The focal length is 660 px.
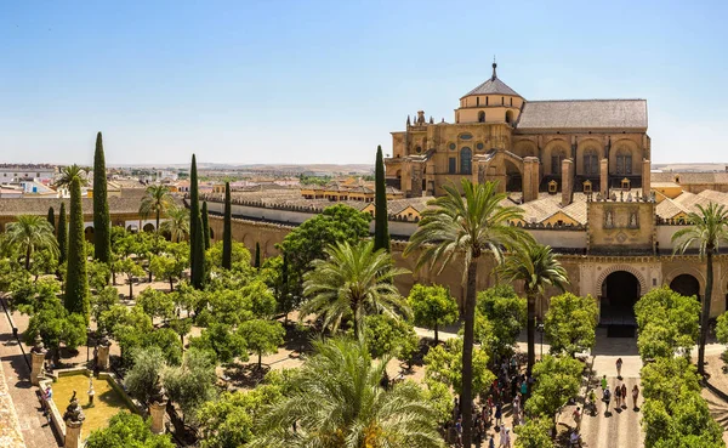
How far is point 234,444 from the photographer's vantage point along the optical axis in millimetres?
16625

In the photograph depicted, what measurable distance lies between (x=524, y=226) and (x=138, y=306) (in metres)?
21.1

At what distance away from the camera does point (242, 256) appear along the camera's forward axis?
42.3m

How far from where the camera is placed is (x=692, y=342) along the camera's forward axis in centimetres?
2436

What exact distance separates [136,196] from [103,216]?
137ft

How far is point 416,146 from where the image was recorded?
61.7 meters

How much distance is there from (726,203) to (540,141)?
14939 millimetres

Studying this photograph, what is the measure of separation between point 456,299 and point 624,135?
77.7 feet

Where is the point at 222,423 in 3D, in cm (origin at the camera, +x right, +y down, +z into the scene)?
(-364, 512, 1709)

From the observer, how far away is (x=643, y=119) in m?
52.2

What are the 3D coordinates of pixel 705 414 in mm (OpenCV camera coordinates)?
(8473, 4725, 16469)

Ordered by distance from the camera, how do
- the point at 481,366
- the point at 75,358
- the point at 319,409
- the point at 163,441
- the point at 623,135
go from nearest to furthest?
1. the point at 319,409
2. the point at 163,441
3. the point at 481,366
4. the point at 75,358
5. the point at 623,135

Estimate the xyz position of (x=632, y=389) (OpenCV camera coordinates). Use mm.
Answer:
(10038, 6163, 24797)

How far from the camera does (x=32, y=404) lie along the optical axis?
21422 mm

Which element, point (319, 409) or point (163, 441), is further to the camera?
point (163, 441)

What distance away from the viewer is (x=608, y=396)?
23172mm

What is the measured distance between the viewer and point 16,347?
27234 mm

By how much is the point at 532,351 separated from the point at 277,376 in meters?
11.0

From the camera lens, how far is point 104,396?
23500 mm

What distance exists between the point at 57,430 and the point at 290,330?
14.7 meters

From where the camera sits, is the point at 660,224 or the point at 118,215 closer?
the point at 660,224

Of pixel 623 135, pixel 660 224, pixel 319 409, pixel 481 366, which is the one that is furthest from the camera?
pixel 623 135
